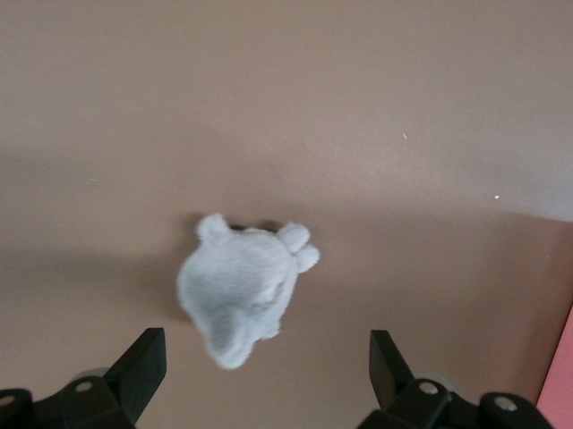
Straight-line distance, the surface at (372, 318) to the grey plush toy @ (240, 296): 16.5cm.
The camera's distance to the grey plush toy @ (240, 296) comes out to 23.9cm.
Comparing the surface at (177, 312) with the surface at (372, 318), the object at greater depth is the surface at (372, 318).
The camera's distance to the surface at (551, 42) comes out to 35.2cm.
Subtracting the depth of the surface at (84, 382) from that of the surface at (183, 237) gives 17.3cm.
Comparing the surface at (387, 410) and the surface at (115, 365), the more distant object is the surface at (115, 365).
The distance from the surface at (183, 237) to the surface at (115, 365) is 16.7cm.
